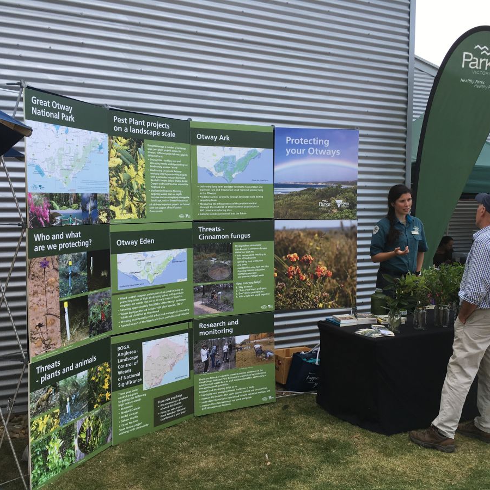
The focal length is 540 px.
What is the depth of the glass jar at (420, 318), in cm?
385.7
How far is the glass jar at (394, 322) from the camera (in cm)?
383.0
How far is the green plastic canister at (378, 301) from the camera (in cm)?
411.7
